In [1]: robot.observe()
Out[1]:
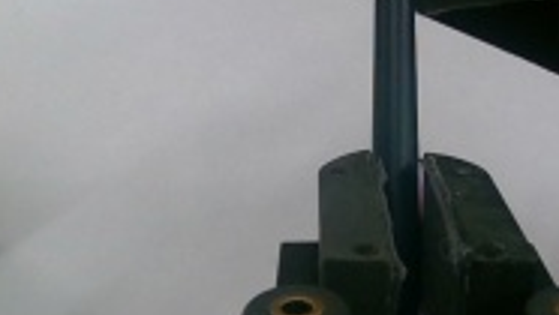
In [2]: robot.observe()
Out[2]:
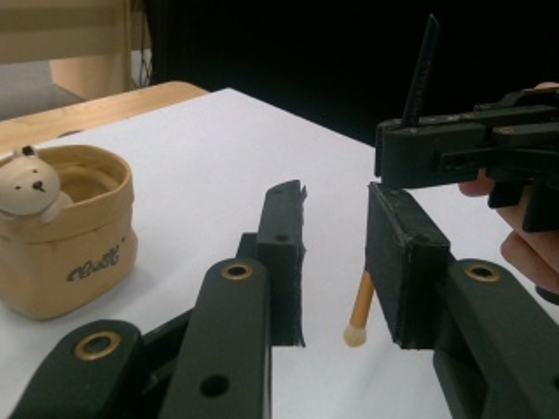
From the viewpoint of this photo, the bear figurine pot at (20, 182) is 6.9 inches away.
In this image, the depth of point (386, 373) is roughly 9.5 inches.
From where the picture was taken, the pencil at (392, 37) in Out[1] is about 5.0 inches away.
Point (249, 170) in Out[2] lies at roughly 16.3 inches from the camera.
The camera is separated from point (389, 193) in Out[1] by 4.1 inches.
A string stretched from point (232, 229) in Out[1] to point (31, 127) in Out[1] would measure 3.9 inches.
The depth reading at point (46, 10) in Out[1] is 14.7 inches.
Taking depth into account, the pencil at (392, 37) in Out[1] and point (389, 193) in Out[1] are 1.5 inches apart.
